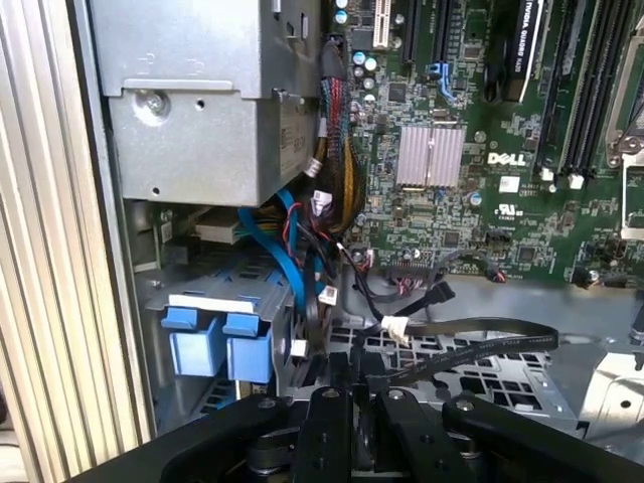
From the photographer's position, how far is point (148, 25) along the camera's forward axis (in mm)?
148

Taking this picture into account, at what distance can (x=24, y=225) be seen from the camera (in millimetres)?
384

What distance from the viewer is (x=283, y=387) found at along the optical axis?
0.232m

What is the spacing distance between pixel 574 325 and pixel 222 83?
0.335 meters

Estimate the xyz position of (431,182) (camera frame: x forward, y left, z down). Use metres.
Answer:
(0.287, -0.078, -0.046)

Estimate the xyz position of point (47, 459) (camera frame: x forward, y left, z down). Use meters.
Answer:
(0.484, 0.338, 0.263)

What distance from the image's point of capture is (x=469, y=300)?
337 mm

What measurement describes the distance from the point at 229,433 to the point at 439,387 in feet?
0.727

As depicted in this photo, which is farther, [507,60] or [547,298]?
[547,298]

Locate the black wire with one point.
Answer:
[485,349]

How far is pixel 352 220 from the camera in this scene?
251mm

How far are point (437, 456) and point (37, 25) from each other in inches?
16.31

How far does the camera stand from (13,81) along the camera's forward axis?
33.7 cm

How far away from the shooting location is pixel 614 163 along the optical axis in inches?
10.77

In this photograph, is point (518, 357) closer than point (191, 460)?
No

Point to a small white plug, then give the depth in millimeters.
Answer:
(394, 326), 230 millimeters

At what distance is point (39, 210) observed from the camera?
1.234ft

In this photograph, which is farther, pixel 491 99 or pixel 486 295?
pixel 486 295
